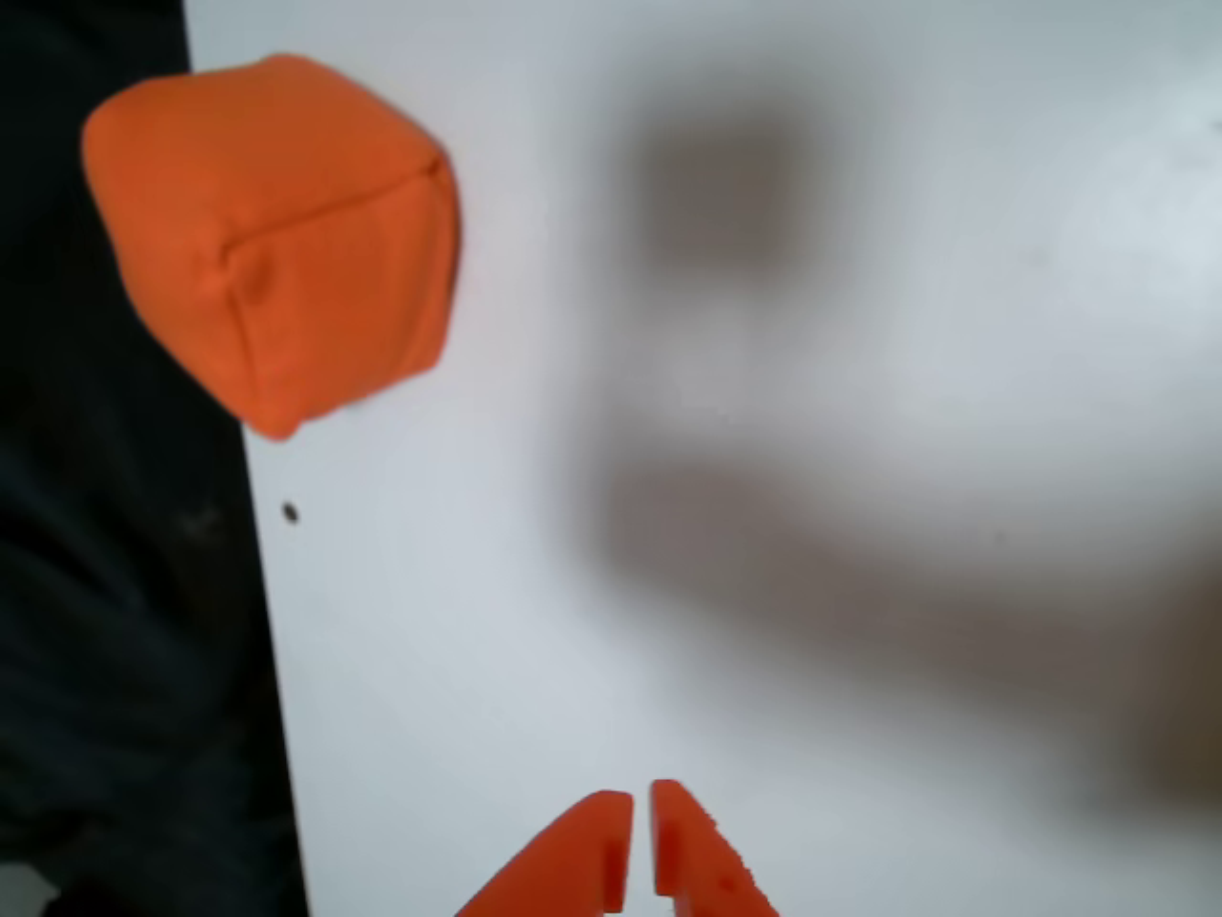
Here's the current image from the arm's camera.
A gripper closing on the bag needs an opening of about 0.080 meters.
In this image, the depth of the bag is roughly 0.130 meters.
